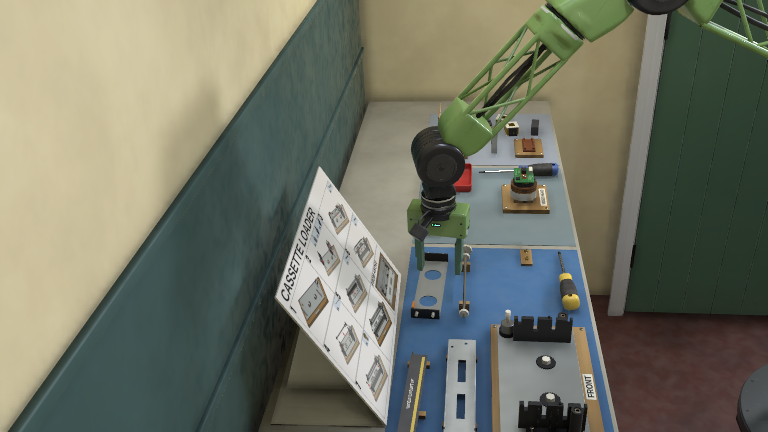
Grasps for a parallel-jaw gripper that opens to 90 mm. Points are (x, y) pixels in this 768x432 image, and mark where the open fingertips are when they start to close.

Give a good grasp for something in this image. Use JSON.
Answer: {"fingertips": [[406, 316], [442, 319]]}

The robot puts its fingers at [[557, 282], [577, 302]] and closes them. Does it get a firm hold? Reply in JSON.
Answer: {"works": false, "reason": "too_narrow"}

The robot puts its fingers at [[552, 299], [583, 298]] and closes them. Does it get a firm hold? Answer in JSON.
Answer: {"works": true}

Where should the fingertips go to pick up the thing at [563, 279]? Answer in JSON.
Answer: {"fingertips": [[554, 295], [579, 294]]}

